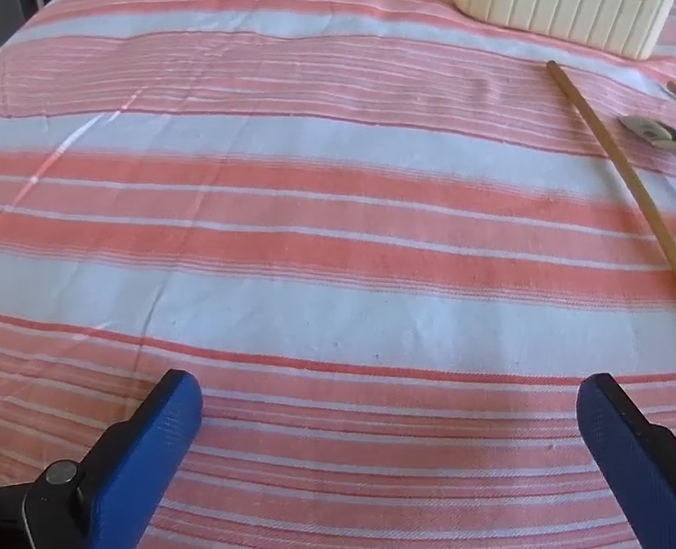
What's the distance from my viewpoint to the spot at (315, 239)? Reply in plain English.
I'd estimate 14.8 centimetres.
What's the distance from my viewpoint to the spot at (182, 342)? Reply in plain English.
I'd estimate 12.6 centimetres.
What's the distance from my viewpoint to the spot at (366, 255)? Reply in plain English.
I'd estimate 14.5 centimetres.
What's the distance from my viewpoint to the spot at (399, 57)? Reply in plain English.
I'd estimate 21.5 centimetres.
What's the distance from my viewpoint to the spot at (310, 247)? Reply in plain English.
I'd estimate 14.6 centimetres.
